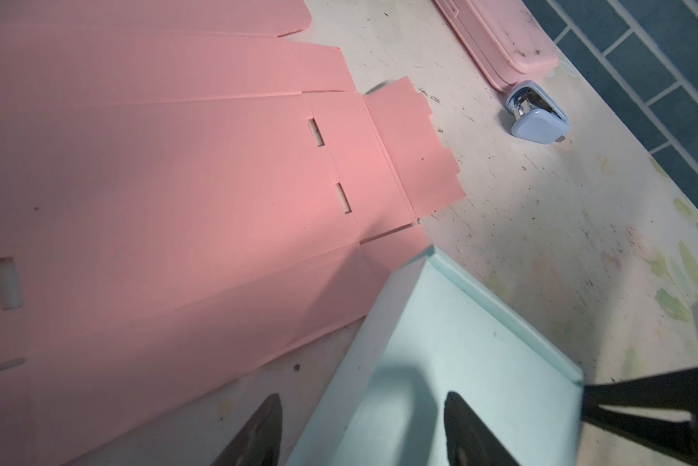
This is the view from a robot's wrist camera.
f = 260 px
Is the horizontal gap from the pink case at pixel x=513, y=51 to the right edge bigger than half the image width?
no
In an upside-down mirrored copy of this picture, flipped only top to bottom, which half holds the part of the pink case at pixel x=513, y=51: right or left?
right
